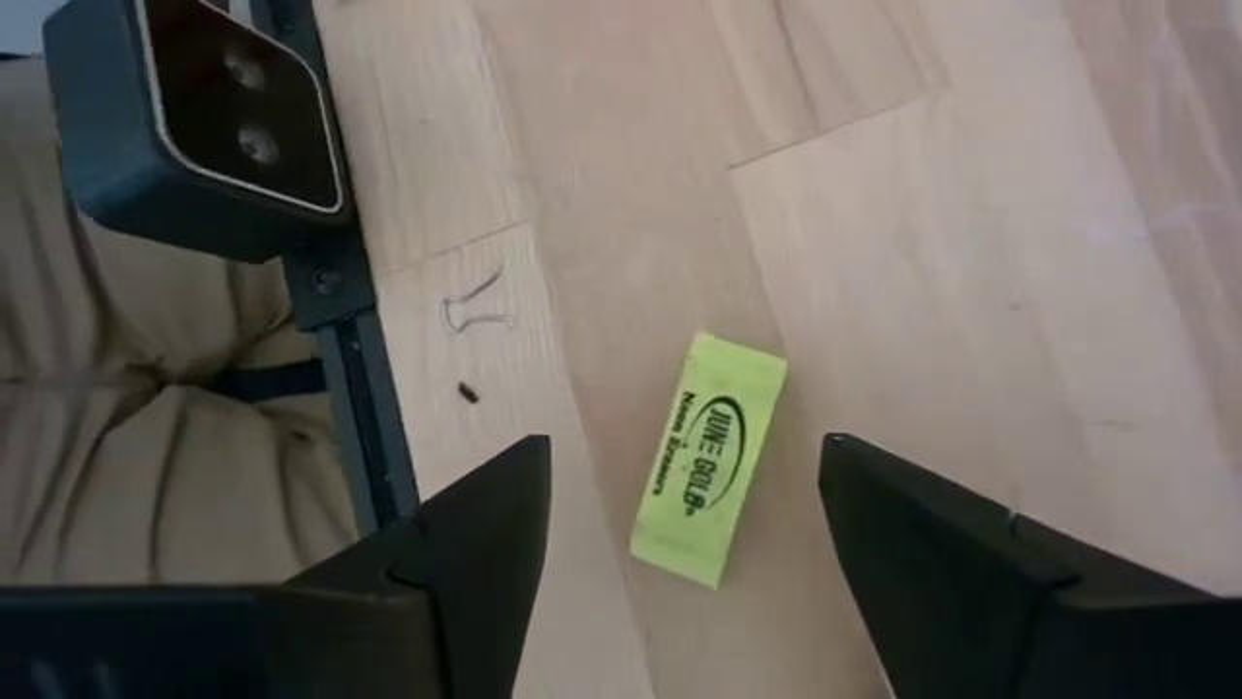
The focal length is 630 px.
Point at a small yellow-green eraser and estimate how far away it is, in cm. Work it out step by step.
Position in the image: (730, 375)
Edges: (671, 572), (742, 346)
Apparent size = sqrt((742 - 671)^2 + (572 - 346)^2) = 237 px
Actual size: about 4.8 cm
Distance = focal length * actual size / apparent size = 630 * 4.8 / 237 = 12.8 cm
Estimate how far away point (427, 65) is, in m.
0.154
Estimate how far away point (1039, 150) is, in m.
0.119
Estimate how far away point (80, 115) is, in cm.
11.0
